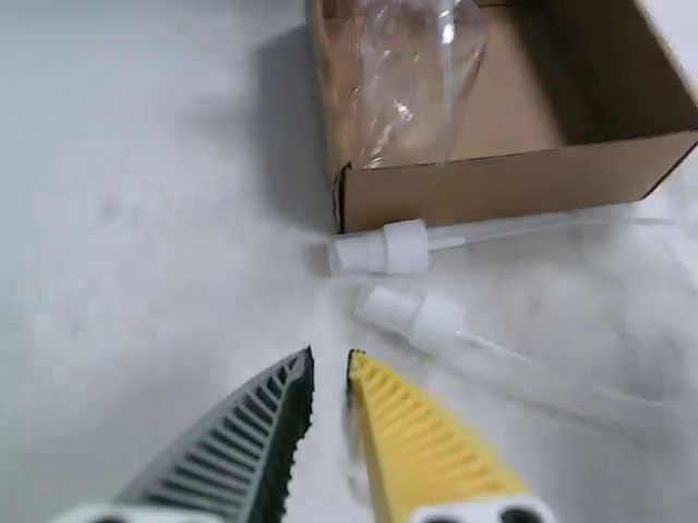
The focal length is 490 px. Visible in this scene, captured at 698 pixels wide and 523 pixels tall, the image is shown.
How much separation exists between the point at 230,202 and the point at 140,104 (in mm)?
89

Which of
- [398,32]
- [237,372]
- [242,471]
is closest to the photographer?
[242,471]

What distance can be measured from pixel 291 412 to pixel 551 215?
19.8cm

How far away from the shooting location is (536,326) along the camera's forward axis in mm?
224

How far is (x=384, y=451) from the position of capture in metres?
0.10

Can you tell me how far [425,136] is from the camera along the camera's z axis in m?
0.28

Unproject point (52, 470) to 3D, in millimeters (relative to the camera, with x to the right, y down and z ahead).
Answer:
(-121, 84, 198)

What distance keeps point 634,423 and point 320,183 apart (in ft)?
0.59

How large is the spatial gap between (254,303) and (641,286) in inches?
7.19

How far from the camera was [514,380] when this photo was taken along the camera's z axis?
215 millimetres

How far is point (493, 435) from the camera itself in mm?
207

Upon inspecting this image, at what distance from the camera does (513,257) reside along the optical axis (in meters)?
0.24

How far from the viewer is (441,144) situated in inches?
10.79

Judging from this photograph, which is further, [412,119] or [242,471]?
[412,119]

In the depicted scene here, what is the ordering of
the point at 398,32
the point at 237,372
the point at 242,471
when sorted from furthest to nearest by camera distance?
the point at 398,32 → the point at 237,372 → the point at 242,471

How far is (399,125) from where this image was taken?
0.28m

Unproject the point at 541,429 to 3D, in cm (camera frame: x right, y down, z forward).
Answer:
(7.8, 7.0, 20.6)

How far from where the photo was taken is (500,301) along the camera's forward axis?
22.9 centimetres

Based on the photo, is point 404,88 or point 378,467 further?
point 404,88

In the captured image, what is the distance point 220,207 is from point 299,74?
0.10m

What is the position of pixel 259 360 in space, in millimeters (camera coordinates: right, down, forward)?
(-42, 43, 218)

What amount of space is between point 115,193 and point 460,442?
227 mm
